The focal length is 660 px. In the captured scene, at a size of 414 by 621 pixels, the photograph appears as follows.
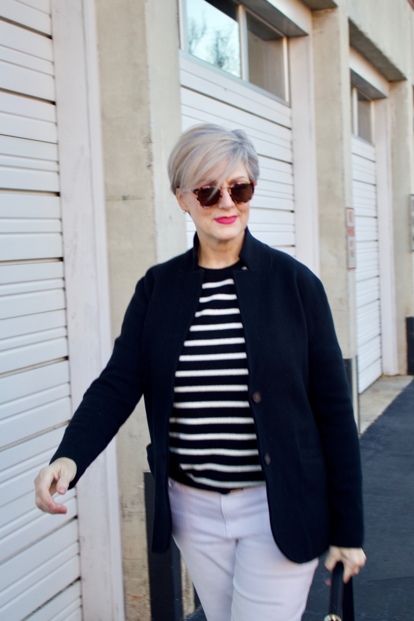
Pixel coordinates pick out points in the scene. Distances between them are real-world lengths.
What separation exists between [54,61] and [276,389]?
81.6 inches

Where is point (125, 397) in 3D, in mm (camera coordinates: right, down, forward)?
(-255, 271, 2059)

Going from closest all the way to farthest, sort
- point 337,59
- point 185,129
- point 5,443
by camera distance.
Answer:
point 5,443 → point 185,129 → point 337,59

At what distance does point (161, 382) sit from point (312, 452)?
488 millimetres

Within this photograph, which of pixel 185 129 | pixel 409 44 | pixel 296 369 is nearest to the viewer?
pixel 296 369

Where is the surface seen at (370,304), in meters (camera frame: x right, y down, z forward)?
(2.15, -0.08, 8.71)

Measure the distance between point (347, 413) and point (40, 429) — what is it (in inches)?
63.2

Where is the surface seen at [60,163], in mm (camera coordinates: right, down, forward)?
(-696, -697, 3137)

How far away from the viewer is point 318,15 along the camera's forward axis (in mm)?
5887

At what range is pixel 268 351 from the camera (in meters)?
1.88

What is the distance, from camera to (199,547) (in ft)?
6.63

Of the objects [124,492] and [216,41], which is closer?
[124,492]

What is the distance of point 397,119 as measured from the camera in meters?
9.20

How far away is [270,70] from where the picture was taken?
18.9 feet

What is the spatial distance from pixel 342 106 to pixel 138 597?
14.5 ft

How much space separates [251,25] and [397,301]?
5.04m

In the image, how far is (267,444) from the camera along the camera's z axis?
1.83 metres

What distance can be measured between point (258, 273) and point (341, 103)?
4335 mm

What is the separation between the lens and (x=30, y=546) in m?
2.92

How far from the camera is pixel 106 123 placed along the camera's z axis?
3.11m

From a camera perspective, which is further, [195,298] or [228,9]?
[228,9]

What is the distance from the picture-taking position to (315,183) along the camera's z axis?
600 cm

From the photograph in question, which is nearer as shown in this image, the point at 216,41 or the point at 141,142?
the point at 141,142
